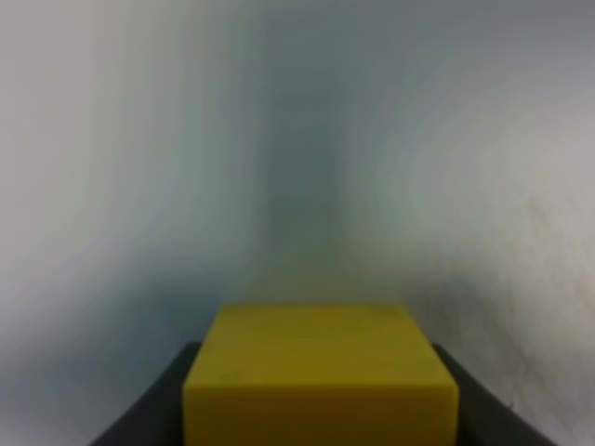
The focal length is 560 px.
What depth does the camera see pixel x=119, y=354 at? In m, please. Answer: 0.138 m
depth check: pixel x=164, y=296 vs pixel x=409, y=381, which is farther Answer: pixel x=164, y=296
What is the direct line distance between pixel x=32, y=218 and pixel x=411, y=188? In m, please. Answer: 0.089 m
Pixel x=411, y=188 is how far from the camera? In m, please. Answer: 0.134 m
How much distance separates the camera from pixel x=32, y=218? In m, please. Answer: 0.132 m
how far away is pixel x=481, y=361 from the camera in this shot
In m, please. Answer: 0.141 m
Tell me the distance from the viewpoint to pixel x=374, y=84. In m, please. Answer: 0.130 m
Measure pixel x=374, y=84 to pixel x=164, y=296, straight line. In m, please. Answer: 0.071 m
